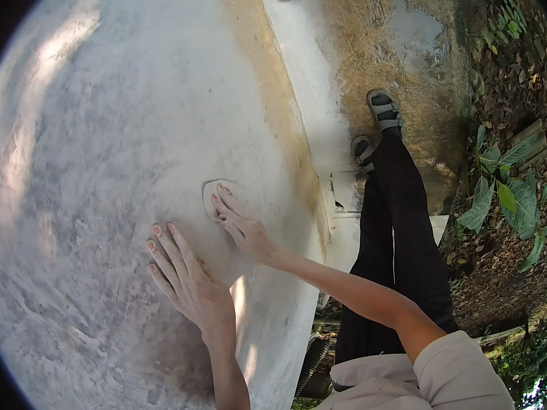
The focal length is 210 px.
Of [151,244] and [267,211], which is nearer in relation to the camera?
[151,244]

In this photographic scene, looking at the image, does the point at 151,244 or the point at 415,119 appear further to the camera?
the point at 415,119

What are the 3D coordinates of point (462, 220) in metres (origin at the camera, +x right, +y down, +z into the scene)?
(0.760, 0.057, 0.593)

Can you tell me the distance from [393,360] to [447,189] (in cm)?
96.8

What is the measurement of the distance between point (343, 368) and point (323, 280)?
28.5 cm

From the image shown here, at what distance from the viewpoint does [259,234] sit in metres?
0.37

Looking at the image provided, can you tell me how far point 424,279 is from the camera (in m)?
0.34

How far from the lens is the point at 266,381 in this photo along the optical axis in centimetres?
47.2

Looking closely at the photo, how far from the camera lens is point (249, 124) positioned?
47.6 centimetres

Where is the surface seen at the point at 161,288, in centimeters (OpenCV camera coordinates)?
(-15.1, 10.8, 23.5)

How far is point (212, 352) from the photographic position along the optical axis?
0.25 metres

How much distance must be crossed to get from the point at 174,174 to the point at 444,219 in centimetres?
137.3

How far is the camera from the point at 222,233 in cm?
38.9

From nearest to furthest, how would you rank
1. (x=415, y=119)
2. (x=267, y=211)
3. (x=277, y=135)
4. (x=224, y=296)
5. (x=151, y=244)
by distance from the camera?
(x=151, y=244), (x=224, y=296), (x=267, y=211), (x=277, y=135), (x=415, y=119)

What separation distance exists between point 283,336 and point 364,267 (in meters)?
0.36

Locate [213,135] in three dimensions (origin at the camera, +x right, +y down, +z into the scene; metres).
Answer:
(-0.113, -0.129, 0.364)

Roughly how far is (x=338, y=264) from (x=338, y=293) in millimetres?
1356

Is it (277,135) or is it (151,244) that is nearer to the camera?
(151,244)

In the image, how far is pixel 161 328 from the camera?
228 millimetres

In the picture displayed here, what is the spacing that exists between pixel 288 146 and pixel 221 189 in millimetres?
394

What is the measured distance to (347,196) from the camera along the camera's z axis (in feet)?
3.74

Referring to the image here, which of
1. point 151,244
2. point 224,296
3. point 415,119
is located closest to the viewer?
point 151,244

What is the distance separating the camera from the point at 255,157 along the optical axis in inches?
19.87
